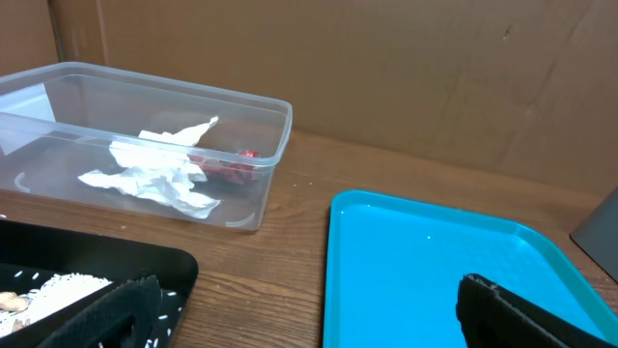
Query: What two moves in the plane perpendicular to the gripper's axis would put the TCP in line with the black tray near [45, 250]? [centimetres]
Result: left: 21.6 cm / down: 9.5 cm
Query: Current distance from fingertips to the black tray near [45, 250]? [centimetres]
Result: 27.0 cm
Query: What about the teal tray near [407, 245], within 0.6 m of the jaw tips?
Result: yes
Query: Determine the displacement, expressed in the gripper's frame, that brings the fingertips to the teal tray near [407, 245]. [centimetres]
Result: right: 11.6 cm / down: 17.0 cm / forward: 23.2 cm
